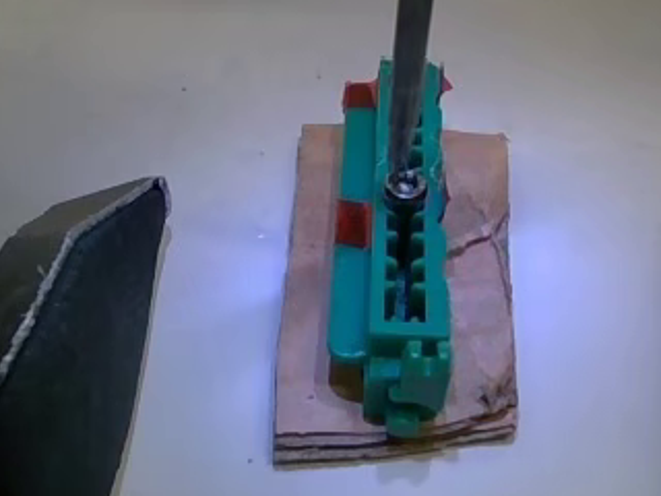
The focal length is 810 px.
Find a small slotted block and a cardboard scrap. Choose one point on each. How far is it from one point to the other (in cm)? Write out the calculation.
Small slotted block: pixel (391, 327), depth ≈ 8.2 cm
Cardboard scrap: pixel (323, 426), depth ≈ 8.6 cm
Gap in the image plane ≈ 1.3 cm
Depth gap = 8.6 − 8.2 = 0.4 cm
Total distance = √(gap in the image plane² + depth gap²) = √(1.3² + 0.4²) = 1.4 cm
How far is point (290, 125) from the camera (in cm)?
11.9
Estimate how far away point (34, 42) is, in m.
0.131
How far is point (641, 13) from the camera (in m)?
0.137
